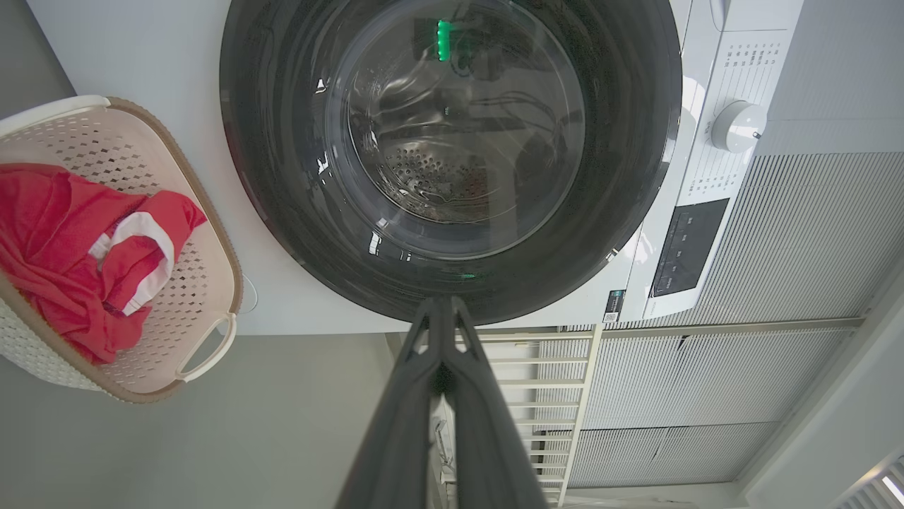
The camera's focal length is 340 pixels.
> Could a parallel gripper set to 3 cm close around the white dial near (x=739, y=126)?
nope
